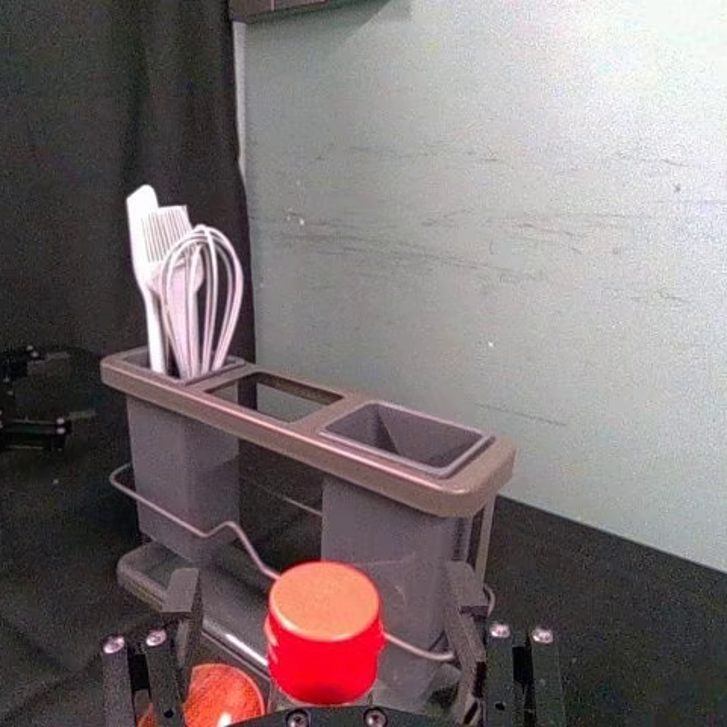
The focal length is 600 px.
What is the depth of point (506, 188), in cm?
71.9
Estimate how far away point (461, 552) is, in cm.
25.8
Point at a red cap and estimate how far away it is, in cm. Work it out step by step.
Pixel: (323, 624)
Edge pixels: (265, 633), (383, 633)
Span in pixels = 383 − 265 = 118 px
Physical span ≈ 3.0 cm
Depth = focal length × physical span ÷ span in pixels = 600 × 3.0 ÷ 118 = 15.3 cm
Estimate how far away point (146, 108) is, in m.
0.868
